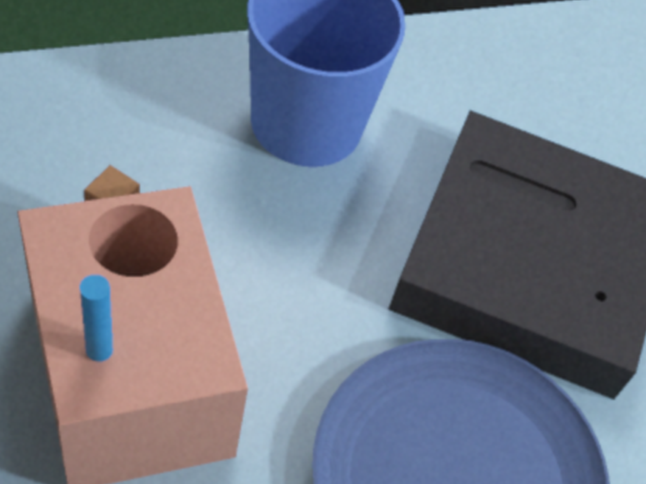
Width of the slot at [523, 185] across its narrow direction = 1.3 cm
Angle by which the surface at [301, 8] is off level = 84°
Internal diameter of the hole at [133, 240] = 4.3 cm
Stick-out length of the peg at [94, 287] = 5.4 cm
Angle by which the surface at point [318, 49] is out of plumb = 6°
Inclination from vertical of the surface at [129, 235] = 0°
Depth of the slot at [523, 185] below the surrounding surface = 0.4 cm
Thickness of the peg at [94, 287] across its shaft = 1.2 cm
